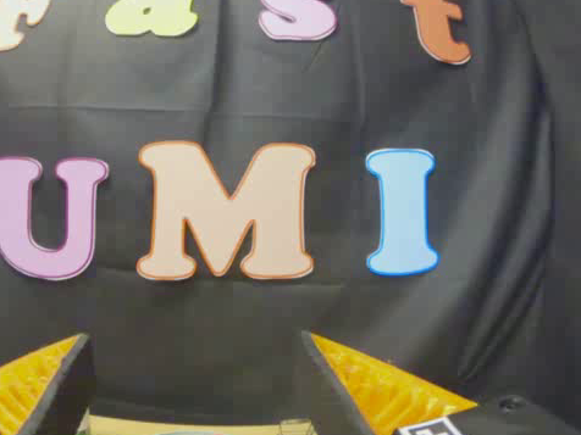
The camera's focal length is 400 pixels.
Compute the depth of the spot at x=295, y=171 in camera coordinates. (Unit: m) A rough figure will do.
roughly 0.80 m
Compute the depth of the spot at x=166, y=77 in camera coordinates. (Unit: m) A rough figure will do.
roughly 0.79 m
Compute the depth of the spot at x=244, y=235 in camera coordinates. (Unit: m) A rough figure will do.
roughly 0.78 m
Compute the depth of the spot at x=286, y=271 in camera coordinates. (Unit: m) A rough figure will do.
roughly 0.79 m
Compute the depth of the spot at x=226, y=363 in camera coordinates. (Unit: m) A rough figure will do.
roughly 0.76 m
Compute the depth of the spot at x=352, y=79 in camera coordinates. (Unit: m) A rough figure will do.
roughly 0.86 m
